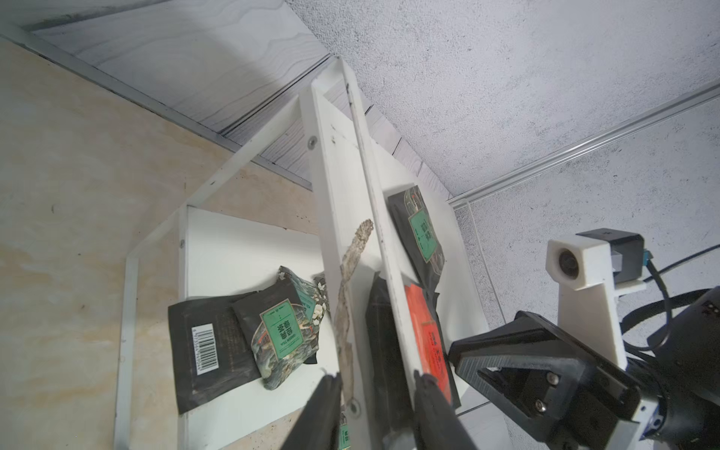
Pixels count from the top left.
Compared with the jaws, the green label @ <278, 317> is off to the left.
For the fingertips to be even with the green label @ <278, 317>, the arm must advance fourteen centimetres.
